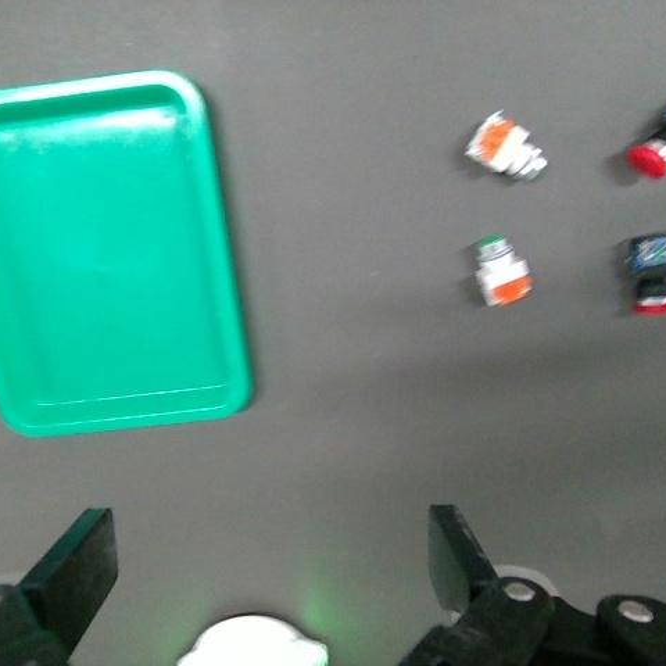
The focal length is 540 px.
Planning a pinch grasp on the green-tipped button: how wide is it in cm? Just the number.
5
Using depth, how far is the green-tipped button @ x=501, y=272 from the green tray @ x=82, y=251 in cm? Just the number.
41
